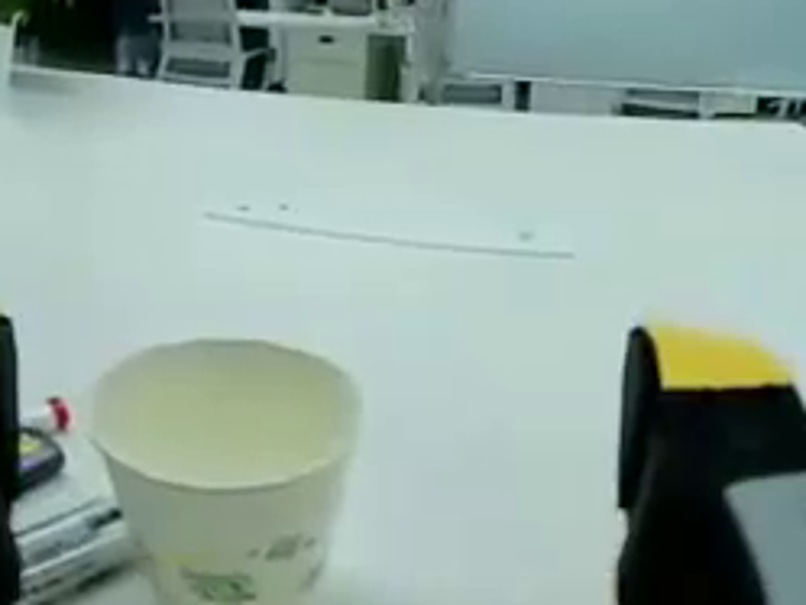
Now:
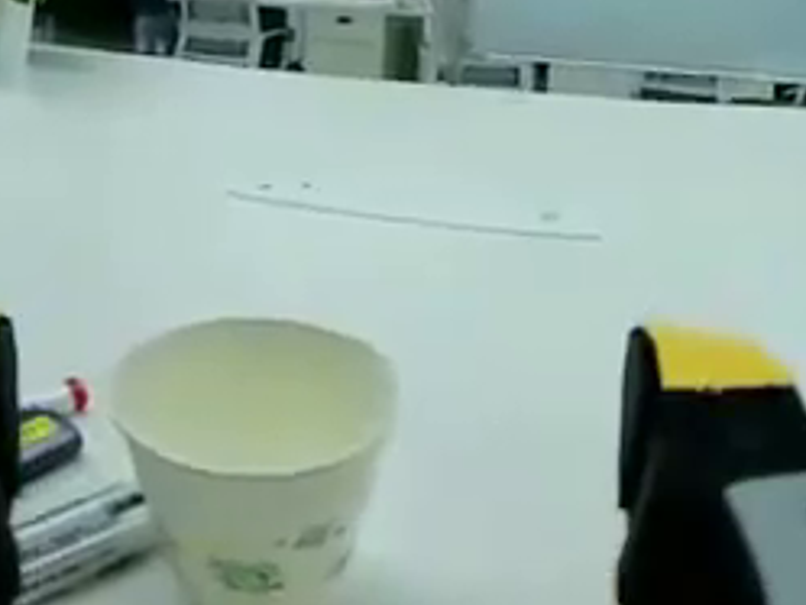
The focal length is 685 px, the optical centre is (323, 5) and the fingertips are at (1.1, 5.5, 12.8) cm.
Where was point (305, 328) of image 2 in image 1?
[276, 348]
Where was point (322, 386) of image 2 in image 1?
[293, 404]
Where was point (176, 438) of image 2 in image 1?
[152, 454]
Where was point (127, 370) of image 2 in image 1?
[106, 389]
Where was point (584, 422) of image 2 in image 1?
[558, 437]
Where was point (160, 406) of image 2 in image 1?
[137, 424]
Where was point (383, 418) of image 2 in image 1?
[348, 435]
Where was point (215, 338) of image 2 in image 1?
[190, 357]
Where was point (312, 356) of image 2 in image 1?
[284, 375]
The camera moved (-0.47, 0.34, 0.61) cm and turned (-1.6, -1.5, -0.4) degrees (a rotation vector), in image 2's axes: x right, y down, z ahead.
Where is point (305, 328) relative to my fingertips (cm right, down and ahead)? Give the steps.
Match in image 1: (276, 348)
Lens distortion: too large to triangulate
Depth by eye ≈ 18.1 cm
Right of the camera ≈ -0.5 cm
Down from the camera ≈ 9.3 cm
Offset = (right, down, depth) − fingertips = (-0.5, 9.3, 18.1) − (1.1, 5.5, 12.8) = (-1.6, 3.8, 5.3) cm
If I closed now, would that point be between the fingertips? no
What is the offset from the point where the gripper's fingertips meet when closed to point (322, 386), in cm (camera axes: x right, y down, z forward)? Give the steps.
Match in image 1: (293, 404)
Lens distortion: too large to triangulate
Depth by eye ≈ 16.8 cm
Right of the camera ≈ 0.0 cm
Down from the camera ≈ 10.6 cm
Offset = (right, down, depth) − fingertips = (0.0, 10.6, 16.8) − (1.1, 5.5, 12.8) = (-1.1, 5.1, 4.0) cm
If I closed now, would that point be between the fingertips? no
